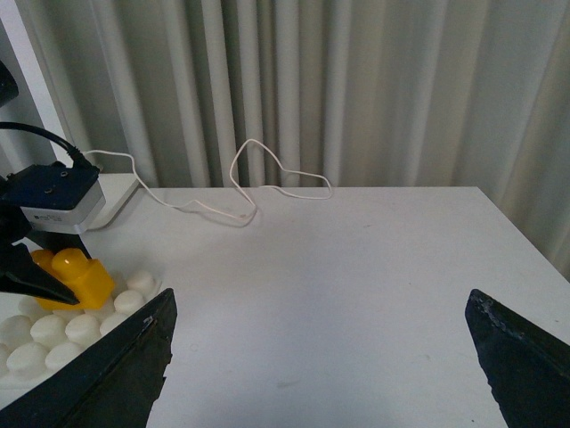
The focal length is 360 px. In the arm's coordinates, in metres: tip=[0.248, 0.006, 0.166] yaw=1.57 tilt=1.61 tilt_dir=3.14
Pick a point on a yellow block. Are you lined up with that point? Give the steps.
Yellow block: pixel (84, 275)
Where the gripper would land if lowered straight down: below the image
Offset right in the image ≈ -0.179 m
Offset up in the image ≈ 0.157 m
Image right, in the arm's axes = (cos(yaw), sin(yaw)) = (cos(1.57), sin(1.57)) = (0.001, 1.000)
Image up, in the arm's axes = (-sin(yaw), cos(yaw)) = (-1.000, 0.001)
Move = offset right × image right + offset up × image up = -0.179 × (0.001, 1.000) + 0.157 × (-1.000, 0.001) = (-0.157, -0.179) m
New position = tip + move = (0.248, 0.006) + (-0.157, -0.179) = (0.091, -0.173) m
Distance to move = √((-0.157)² + (-0.179)²) = 0.238 m
Lined up (within 0.02 m)? 0.238 ≥ 0.02, so no
